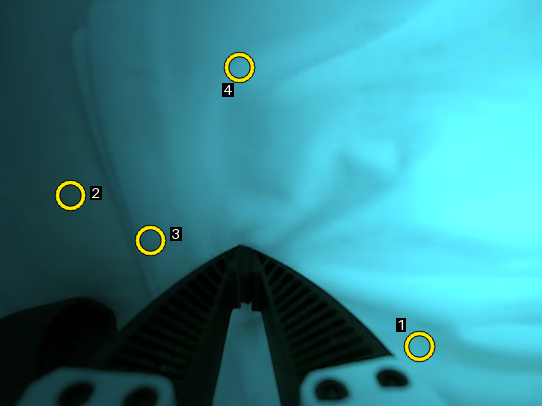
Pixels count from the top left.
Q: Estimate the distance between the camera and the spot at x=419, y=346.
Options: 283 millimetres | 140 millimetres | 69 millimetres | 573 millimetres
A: 140 millimetres
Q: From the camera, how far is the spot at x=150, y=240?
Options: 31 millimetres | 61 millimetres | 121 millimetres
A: 121 millimetres
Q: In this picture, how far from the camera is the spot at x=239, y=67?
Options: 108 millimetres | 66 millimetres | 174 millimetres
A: 108 millimetres
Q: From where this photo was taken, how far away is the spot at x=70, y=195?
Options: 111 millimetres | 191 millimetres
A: 111 millimetres
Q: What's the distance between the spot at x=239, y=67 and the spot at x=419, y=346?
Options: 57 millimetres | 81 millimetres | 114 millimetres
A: 114 millimetres
